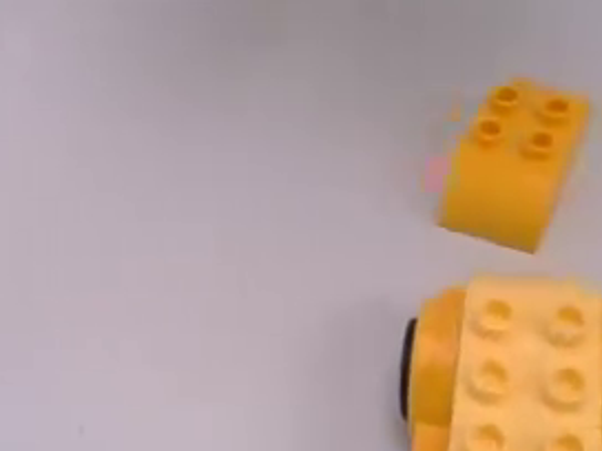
Prompt: how wide the yellow studded block near (512, 158) is?
A) 7.4 cm
B) 35.6 cm
C) 16.2 cm
D) 3.4 cm
Response: D

Prompt: what length is the yellow studded block near (512, 158)
A) 10.3 cm
B) 40.4 cm
C) 5.2 cm
D) 20.4 cm
Response: C

Prompt: I'd like the distance from the camera to the yellow studded block near (512, 158).
A) 25.8 cm
B) 117.8 cm
C) 55.1 cm
D) 12.1 cm
Response: A

